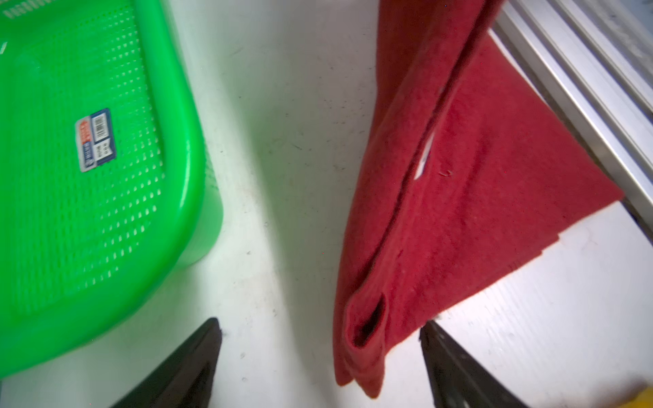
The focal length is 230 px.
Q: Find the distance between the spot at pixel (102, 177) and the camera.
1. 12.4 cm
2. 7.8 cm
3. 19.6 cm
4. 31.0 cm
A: 3
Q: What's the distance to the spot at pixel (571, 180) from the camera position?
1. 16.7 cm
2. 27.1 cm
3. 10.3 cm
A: 1
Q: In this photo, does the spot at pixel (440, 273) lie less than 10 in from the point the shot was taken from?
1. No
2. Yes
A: 2
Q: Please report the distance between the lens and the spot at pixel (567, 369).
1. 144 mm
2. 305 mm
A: 1
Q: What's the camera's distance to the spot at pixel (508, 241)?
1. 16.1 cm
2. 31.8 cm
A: 1
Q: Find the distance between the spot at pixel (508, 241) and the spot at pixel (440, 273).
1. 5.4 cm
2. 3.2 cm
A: 1
